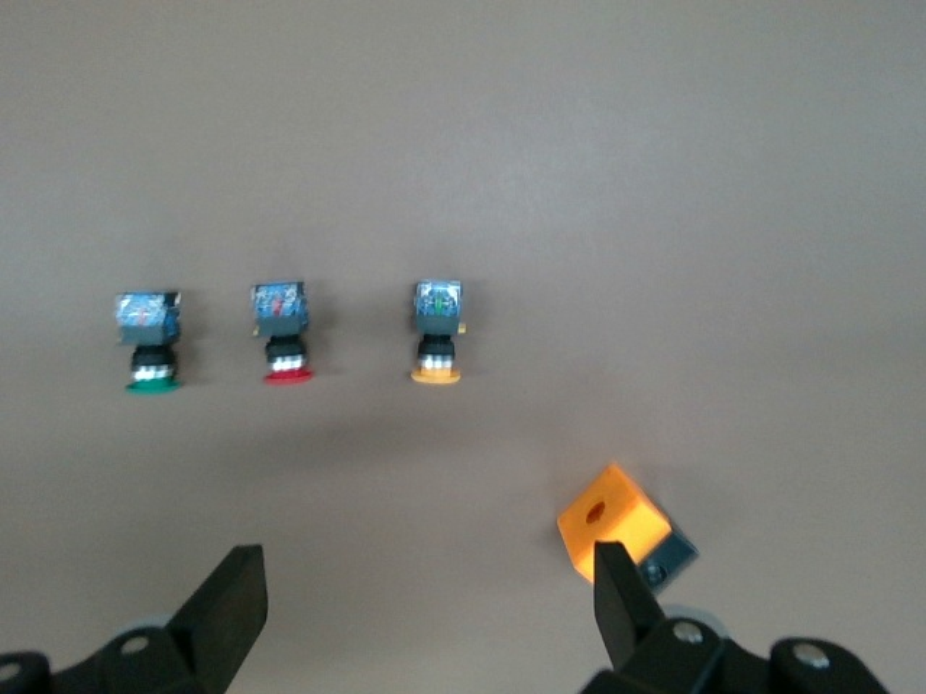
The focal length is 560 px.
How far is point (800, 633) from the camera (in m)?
0.52
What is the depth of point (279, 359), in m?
0.43
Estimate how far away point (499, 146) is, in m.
0.43
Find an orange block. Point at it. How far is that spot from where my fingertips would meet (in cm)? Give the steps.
Where the fingertips would meet: pixel (429, 553), depth ~ 16.4 cm
Orange block: pixel (612, 512), depth ~ 42.5 cm
Forward = object depth - fingertip depth = 42.5 - 16.4 = 26.1 cm
Right of the fingertips ~ 12.2 cm
Down from the fingertips ~ 6.5 cm
Straight-line distance = sqrt(forward**2 + right**2 + down**2) = sqrt(26.1**2 + 12.2**2 + 6.5**2) = 29.5 cm
